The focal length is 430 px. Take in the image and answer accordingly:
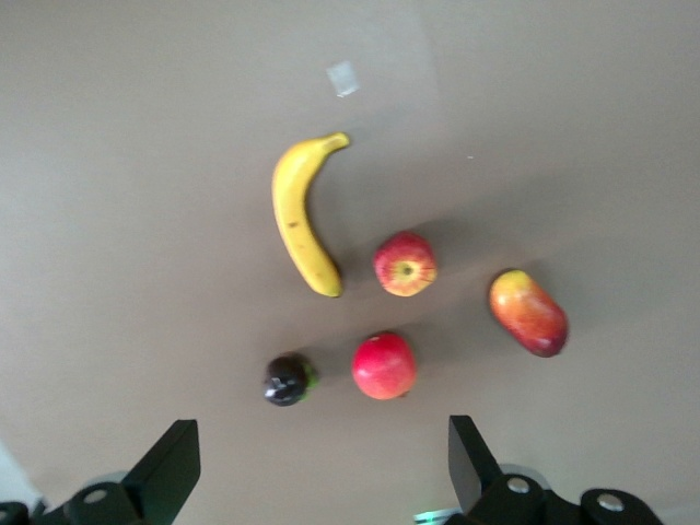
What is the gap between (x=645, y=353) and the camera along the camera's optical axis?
21.55 inches

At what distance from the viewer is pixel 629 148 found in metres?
0.45

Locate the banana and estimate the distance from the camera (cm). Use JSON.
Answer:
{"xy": [300, 212], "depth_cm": 47.1}

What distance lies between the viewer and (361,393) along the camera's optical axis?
0.60 meters

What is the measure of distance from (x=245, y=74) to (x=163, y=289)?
0.29m

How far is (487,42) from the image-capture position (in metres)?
0.42

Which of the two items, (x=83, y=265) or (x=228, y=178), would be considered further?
(x=83, y=265)

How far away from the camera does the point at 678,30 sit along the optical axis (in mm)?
409

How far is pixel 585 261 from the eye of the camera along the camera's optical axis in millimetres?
503

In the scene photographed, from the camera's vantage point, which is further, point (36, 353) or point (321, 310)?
point (36, 353)

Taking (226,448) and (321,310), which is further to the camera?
(226,448)

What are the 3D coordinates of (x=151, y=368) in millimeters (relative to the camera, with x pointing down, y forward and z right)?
(143, 599, -287)

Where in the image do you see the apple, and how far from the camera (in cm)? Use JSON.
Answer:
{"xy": [406, 265], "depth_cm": 45.4}

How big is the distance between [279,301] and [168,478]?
1.394 ft

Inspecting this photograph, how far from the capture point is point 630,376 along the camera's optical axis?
562 millimetres

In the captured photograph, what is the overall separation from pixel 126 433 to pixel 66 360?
0.15 meters

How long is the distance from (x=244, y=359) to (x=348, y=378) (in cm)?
14.6

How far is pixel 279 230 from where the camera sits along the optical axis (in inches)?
20.15

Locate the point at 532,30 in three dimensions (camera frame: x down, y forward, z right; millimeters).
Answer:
(-235, 416, 177)
